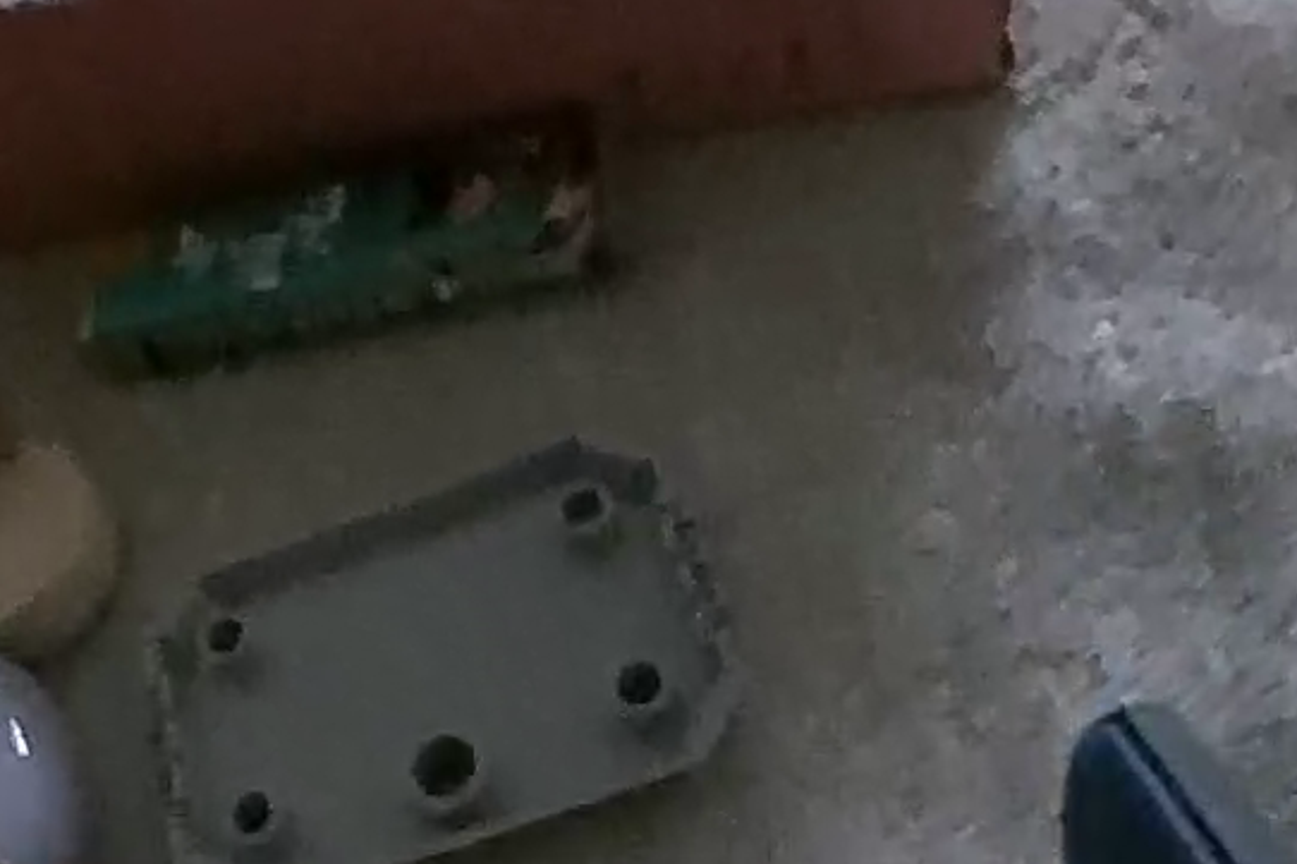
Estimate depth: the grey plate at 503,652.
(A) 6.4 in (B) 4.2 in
(A) 6.4 in
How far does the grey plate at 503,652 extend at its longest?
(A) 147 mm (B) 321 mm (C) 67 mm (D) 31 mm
(C) 67 mm
